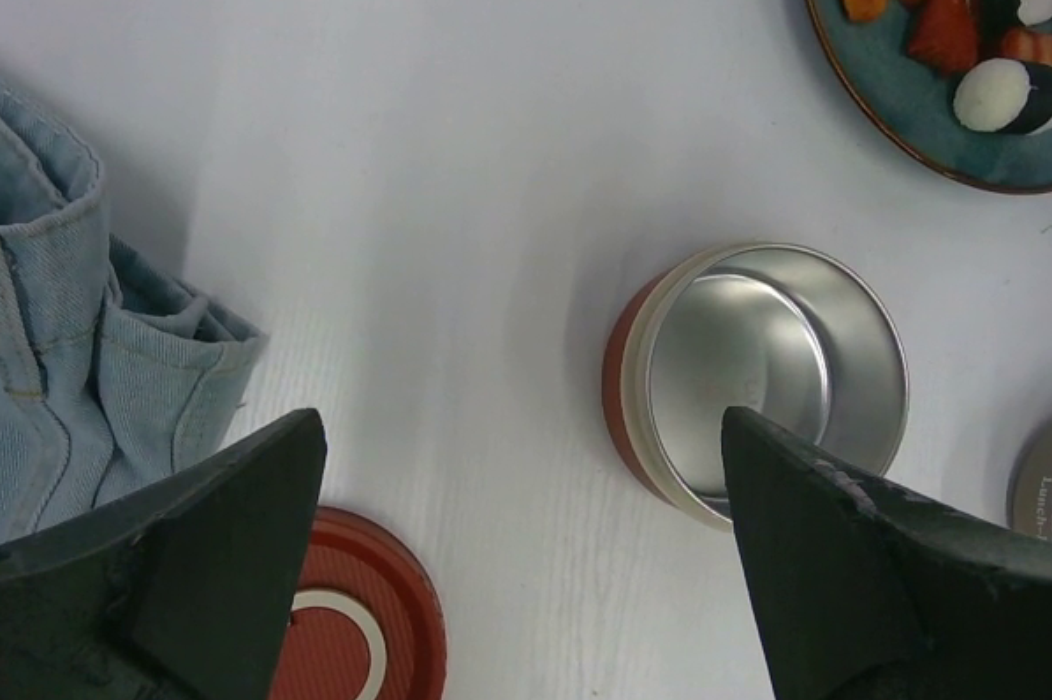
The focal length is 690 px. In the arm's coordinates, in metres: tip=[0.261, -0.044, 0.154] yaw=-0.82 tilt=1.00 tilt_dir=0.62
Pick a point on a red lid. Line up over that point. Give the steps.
Red lid: pixel (352, 655)
Where the gripper would land: (458, 418)
Error right in the picture: about -0.041 m
Error up in the picture: about -0.088 m
Picture right, in the arm's axes = (cos(yaw), sin(yaw)) = (cos(-0.82), sin(-0.82)) = (0.682, -0.731)
Picture up, in the arm's axes = (-sin(yaw), cos(yaw)) = (0.731, 0.682)
Move = error right * picture right + error up * picture up = -0.041 * (0.682, -0.731) + (-0.088) * (0.731, 0.682) = (-0.092, -0.030) m
Goal = tip + move = (0.261, -0.044) + (-0.092, -0.030) = (0.169, -0.074) m
Length of the move = sqrt((-0.092)^2 + (-0.030)^2) = 0.097 m
Lined up to begin with (within 0.02 m)? 0.097 >= 0.02, so no
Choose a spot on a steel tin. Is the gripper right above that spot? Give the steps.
Steel tin: pixel (774, 379)
Where the gripper would land: (458, 418)
Error right in the picture: about 0.145 m
Error up in the picture: about 0.016 m
Picture right, in the arm's axes = (cos(yaw), sin(yaw)) = (cos(-0.82), sin(-0.82)) = (0.682, -0.731)
Picture up, in the arm's axes = (-sin(yaw), cos(yaw)) = (0.731, 0.682)
Move = error right * picture right + error up * picture up = 0.145 * (0.682, -0.731) + 0.016 * (0.731, 0.682) = (0.111, -0.095) m
Goal = tip + move = (0.261, -0.044) + (0.111, -0.095) = (0.372, -0.139) m
Length of the move = sqrt(0.111^2 + (-0.095)^2) = 0.146 m
Lined up (within 0.02 m)? 0.146 >= 0.02, so no
